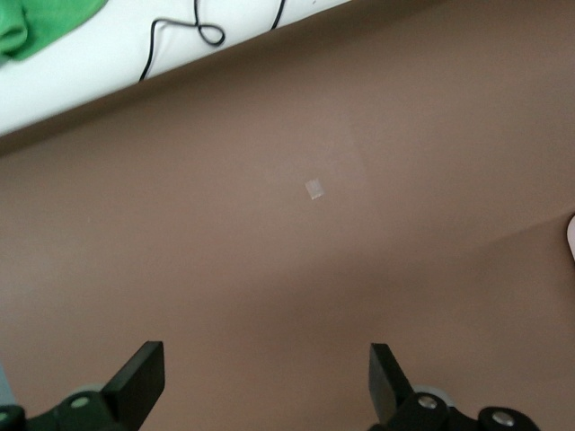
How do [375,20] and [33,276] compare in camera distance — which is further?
[33,276]

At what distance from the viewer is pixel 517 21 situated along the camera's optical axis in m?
0.55

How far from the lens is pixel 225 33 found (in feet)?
1.79

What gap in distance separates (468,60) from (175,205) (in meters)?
0.55

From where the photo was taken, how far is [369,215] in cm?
59.5

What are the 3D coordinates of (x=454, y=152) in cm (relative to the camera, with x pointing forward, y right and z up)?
(57.5, 27.2, 11.2)

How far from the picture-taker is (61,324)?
25.66 inches

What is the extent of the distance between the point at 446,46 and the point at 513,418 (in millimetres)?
606

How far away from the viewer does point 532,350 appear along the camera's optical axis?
58.7cm

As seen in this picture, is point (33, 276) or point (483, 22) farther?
point (33, 276)

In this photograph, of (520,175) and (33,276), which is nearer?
(520,175)

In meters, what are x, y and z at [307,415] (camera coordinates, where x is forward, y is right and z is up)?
(0.632, 0.032, -0.358)

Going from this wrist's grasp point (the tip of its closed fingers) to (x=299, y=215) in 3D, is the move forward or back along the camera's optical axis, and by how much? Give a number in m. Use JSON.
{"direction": "forward", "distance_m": 0.441}

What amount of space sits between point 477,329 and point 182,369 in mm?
532

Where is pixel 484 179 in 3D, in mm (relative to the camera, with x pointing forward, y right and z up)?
(574, 323, 67)

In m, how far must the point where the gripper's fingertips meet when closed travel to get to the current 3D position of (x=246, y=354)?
0.51

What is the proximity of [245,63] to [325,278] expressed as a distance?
1.272ft

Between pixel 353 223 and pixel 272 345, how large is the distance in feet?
0.86

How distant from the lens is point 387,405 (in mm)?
121

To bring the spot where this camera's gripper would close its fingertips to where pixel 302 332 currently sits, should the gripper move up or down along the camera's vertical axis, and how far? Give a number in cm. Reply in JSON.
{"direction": "down", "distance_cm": 14.0}

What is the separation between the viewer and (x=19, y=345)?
0.66 meters

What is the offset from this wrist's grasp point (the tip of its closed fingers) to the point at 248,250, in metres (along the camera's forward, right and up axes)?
(0.454, -0.064, 0.006)

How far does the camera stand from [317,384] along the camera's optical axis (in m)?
0.62

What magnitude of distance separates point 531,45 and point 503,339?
48.5 centimetres

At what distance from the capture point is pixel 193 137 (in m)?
0.60
